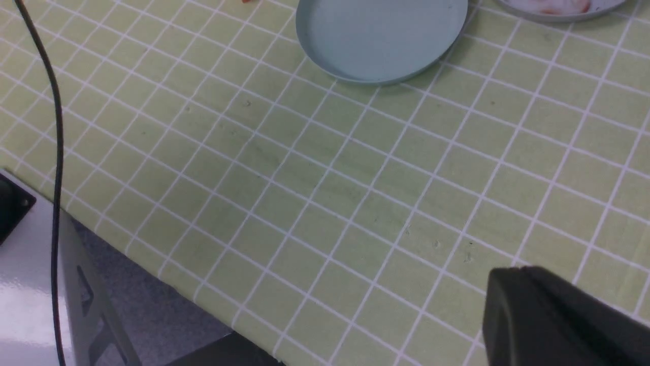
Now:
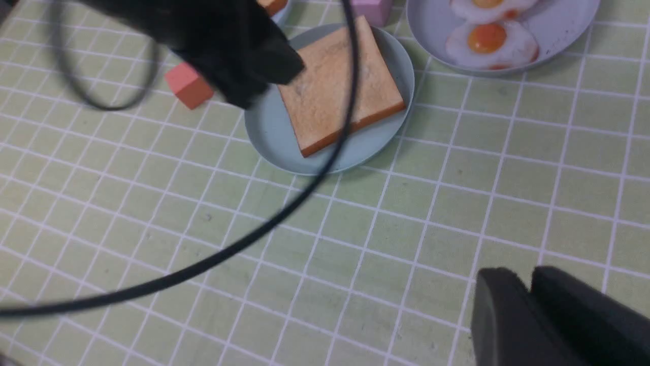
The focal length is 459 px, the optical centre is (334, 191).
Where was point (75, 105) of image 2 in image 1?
out of view
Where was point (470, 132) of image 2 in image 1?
[509, 69]
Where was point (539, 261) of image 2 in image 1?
[548, 191]
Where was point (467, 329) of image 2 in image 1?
[470, 236]
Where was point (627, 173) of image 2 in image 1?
[645, 130]
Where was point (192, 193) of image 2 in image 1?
[235, 80]
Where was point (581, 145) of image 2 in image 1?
[609, 98]
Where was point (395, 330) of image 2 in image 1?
[404, 227]
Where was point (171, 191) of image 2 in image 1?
[215, 74]
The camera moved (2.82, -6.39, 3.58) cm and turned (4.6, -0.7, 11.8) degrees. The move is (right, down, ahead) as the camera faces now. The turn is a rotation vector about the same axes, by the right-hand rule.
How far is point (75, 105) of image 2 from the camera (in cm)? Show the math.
Same point in image 1: out of view, so can't triangulate
Estimated depth ≈ 62.1 cm
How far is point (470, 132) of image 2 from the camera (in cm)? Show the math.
Same point in image 1: (509, 69)
Lens distortion: small
With the camera's turn undone = (509, 69) rotated by (-4.6, 0.7, -11.8) degrees = (487, 74)
Shift in y = 74 − 132 = -58 px
Pixels from centre = 74 − 191 = -117 px
Depth = (focal length × move down − pixels from centre × move ahead) ÷ shift = (459 × (-6.39) − (-117) × 3.58) ÷ (-58) = (-2933.01 − (-418.86)) ÷ (-58) = -2514.15 ÷ (-58) = 43.3 cm
